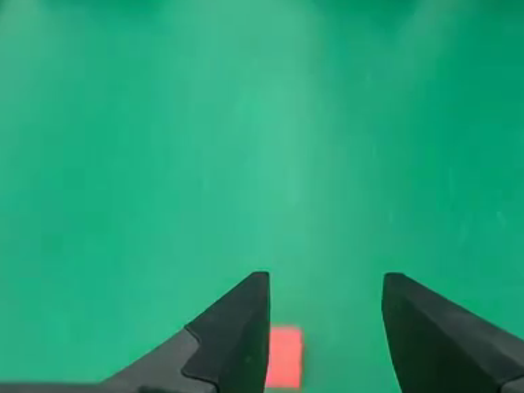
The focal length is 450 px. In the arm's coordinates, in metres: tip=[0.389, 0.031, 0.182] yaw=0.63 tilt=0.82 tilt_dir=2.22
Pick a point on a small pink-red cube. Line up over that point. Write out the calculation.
Small pink-red cube: pixel (283, 359)
Spot straight below the gripper: (311, 388)
Gap right in the picture ~ -0.016 m
Gap up in the picture ~ 0.013 m
Picture right, in the arm's axes = (cos(yaw), sin(yaw)) = (cos(0.63), sin(0.63)) = (0.808, 0.589)
Picture up, in the arm's axes = (-sin(yaw), cos(yaw)) = (-0.589, 0.808)
Move = gap right * picture right + gap up * picture up = -0.016 * (0.808, 0.589) + 0.013 * (-0.589, 0.808) = (-0.021, 0.001) m
New position = tip + move = (0.389, 0.031) + (-0.021, 0.001) = (0.368, 0.032) m
Distance to move = sqrt((-0.021)**2 + 0.001**2) = 0.021 m
Lined up before the move (within 0.02 m)? 0.021 >= 0.02, so no
